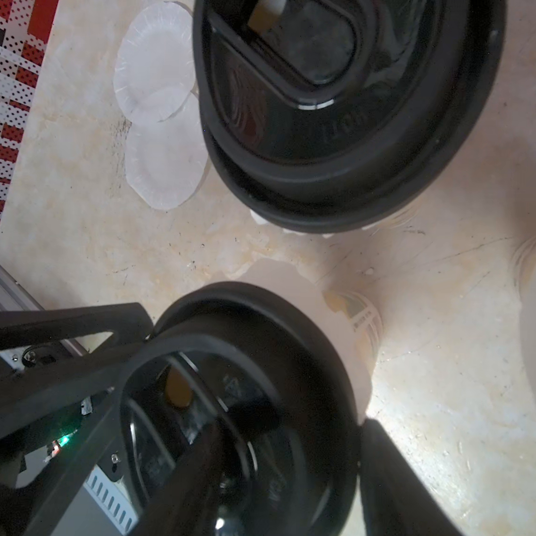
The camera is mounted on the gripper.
### Tell me the distance from the viewpoint to the black lid at (342, 102). (Unit: cm) Number only.
8.0

### For the black lid at (342, 102), what's the left/right correction for the gripper, in cm?
1.3 right

